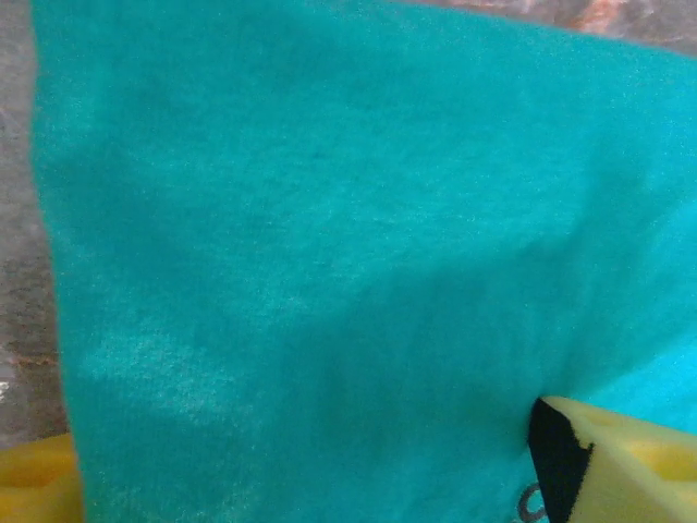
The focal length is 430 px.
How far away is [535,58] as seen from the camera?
8.7 cm

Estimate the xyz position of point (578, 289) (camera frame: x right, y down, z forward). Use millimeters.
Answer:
(57, 6, 102)

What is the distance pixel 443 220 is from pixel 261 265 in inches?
1.52

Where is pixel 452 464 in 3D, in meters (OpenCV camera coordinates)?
(0.025, 0.047, 0.098)

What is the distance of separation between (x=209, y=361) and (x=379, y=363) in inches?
1.35

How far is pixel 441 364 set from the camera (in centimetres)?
9.4

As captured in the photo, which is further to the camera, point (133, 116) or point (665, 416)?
point (665, 416)

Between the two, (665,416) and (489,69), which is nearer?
(489,69)

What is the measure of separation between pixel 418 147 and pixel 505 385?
0.057 meters

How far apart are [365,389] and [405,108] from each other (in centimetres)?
5.8

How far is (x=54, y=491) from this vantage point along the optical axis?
6.6 centimetres

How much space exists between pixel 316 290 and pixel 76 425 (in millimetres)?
49

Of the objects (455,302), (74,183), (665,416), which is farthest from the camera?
(665,416)

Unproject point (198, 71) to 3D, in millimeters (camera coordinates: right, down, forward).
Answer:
(-25, -33, 73)

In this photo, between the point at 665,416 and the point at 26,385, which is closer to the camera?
the point at 26,385

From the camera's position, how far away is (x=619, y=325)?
0.107m

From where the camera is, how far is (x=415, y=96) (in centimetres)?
8.4

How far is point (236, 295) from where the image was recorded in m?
0.082

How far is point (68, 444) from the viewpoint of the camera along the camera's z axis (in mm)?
75

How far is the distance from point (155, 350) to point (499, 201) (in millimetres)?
76

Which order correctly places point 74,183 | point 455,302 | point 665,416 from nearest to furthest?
point 74,183
point 455,302
point 665,416

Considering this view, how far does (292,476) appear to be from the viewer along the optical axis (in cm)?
8.7

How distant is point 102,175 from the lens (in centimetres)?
7.1
